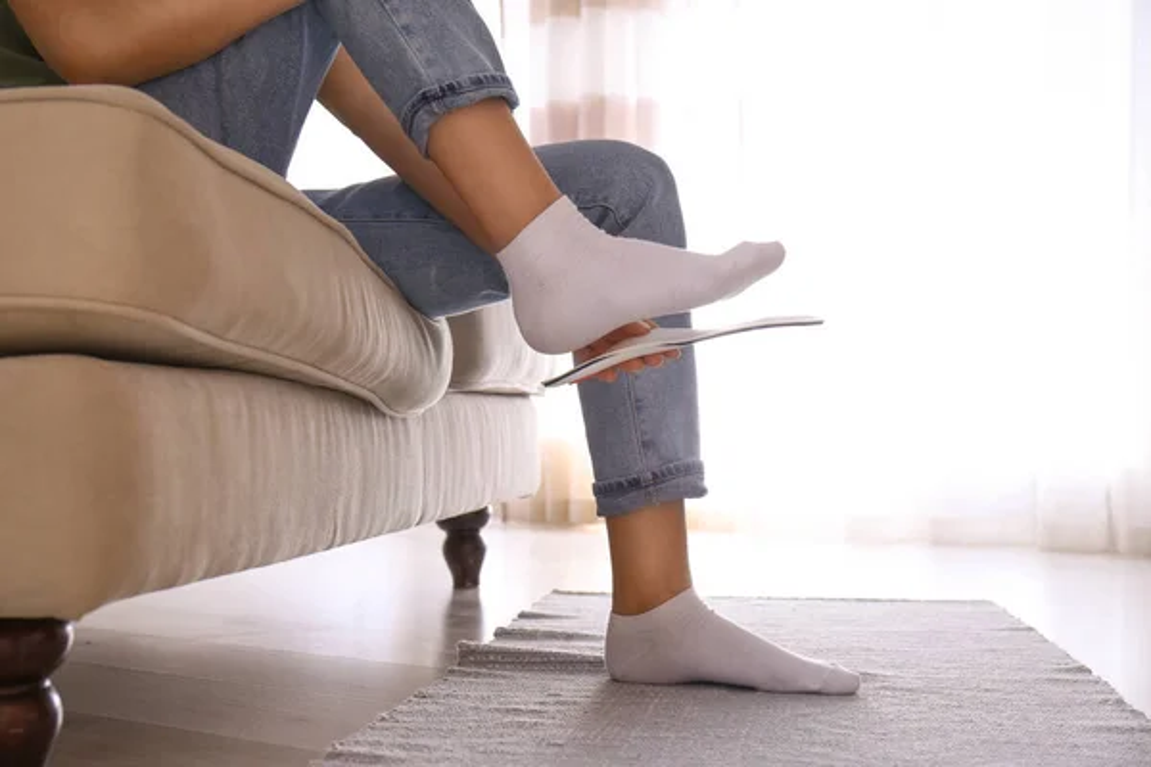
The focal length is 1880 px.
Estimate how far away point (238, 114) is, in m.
1.77
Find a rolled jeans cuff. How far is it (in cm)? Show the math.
Position in the image: (451, 102)
Endpoints: (399, 123), (509, 79)
Size in pixels = sqrt((509 - 399)^2 + (123 - 79)^2) = 118 px
Physical size ≈ 10.1 cm
Distance from the camera = focal length * physical size / size in pixels = 1880 * 10.1 / 118 = 160.9 cm
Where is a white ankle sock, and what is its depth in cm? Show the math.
Position in the image: (612, 278)
Endpoints: (509, 282), (777, 267)
Size in pixels = sqrt((777 - 509)^2 + (282 - 267)^2) = 268 px
Physical size ≈ 23.4 cm
Distance from the camera = focal length * physical size / size in pixels = 1880 * 23.4 / 268 = 164.1 cm
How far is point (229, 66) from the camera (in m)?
1.75
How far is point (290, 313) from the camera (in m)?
1.58
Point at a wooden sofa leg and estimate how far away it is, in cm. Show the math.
Position in the image: (465, 547)
Endpoints: (463, 587), (467, 514)
Size in pixels = sqrt((467 - 463)^2 + (587 - 514)^2) = 73 px
Physical size ≈ 10.2 cm
Distance from the camera = focal length * physical size / size in pixels = 1880 * 10.2 / 73 = 262.7 cm
